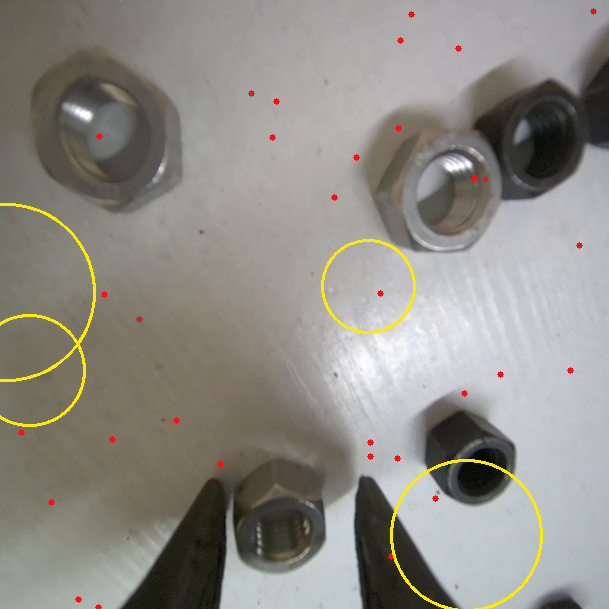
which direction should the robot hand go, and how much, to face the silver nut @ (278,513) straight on left: 0.4 cm / down: 0.2 cm
